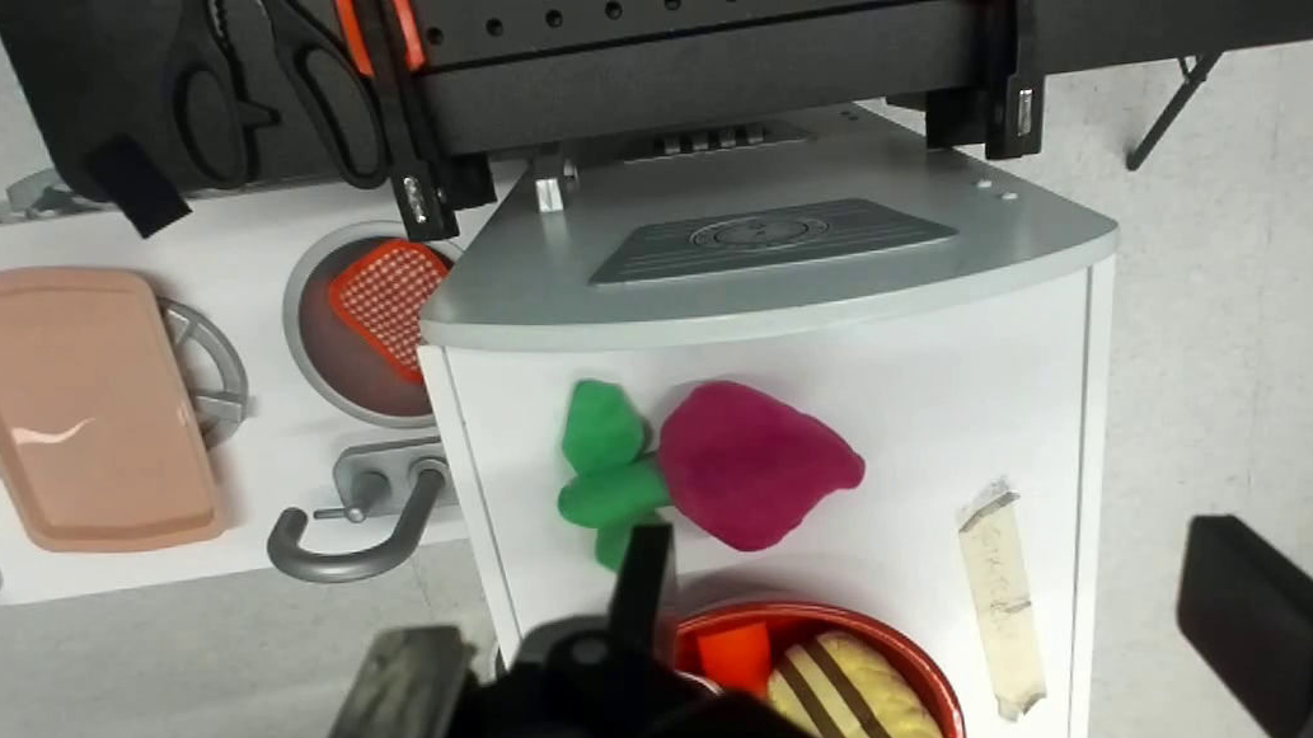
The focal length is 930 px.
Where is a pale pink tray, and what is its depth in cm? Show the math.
Position in the image: (62, 351)
Endpoints: (32, 269), (126, 550)
Apparent span = sqrt((126 - 32)^2 + (550 - 269)^2) = 296 px
Real span: about 22.1 cm
Distance = focal length * real span / apparent span = 930 * 22.1 / 296 = 69.4 cm
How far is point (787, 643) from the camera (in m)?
0.39
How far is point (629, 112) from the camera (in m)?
0.42
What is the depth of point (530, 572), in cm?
37.6
